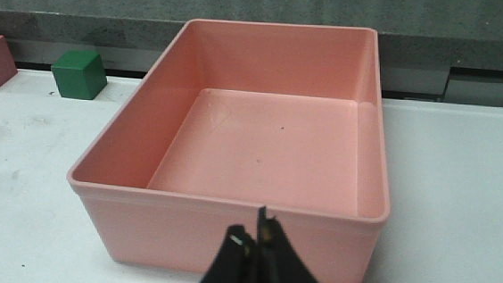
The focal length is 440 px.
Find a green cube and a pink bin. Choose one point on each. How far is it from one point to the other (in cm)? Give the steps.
Green cube: at (80, 78), depth ≈ 59.6 cm
Pink bin: at (252, 115), depth ≈ 57.2 cm
Offset in the image plane ≈ 23.8 cm
Depth offset = 59.6 − 57.2 = 2.4 cm
Straight-line distance = √(offset in the image plane² + depth offset²) = √(23.8² + 2.4²) = 23.9 cm
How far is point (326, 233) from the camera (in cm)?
31.1
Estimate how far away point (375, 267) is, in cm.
38.5
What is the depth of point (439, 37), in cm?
53.5
